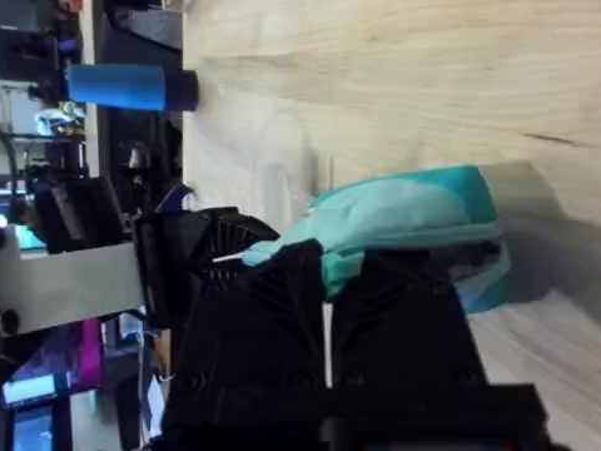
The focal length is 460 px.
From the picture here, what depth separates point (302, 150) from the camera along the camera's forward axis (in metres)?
0.474

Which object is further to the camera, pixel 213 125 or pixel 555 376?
pixel 213 125

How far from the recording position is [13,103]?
502.0cm

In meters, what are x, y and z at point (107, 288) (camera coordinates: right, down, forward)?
(-0.159, 0.052, 0.387)

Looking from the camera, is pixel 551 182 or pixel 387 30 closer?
pixel 551 182

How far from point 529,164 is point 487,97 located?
4.9cm

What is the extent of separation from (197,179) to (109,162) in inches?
57.47

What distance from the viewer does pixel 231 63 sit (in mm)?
649

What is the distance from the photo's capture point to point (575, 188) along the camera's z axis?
8.59 inches

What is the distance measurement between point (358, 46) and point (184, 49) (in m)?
0.595

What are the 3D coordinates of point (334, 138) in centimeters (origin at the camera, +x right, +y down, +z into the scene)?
(3.2, -8.0, 41.6)

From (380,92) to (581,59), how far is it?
0.527 ft

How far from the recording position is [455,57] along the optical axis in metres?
0.281

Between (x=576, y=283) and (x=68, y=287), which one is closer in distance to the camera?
(x=576, y=283)

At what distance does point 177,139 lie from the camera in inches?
84.97

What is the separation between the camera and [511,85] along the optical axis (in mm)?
246

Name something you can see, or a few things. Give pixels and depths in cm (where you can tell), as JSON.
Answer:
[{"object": "blue cylinder", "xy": [132, 85], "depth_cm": 77.0}, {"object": "bag", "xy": [405, 214]}]

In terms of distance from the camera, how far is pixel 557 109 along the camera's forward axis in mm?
223
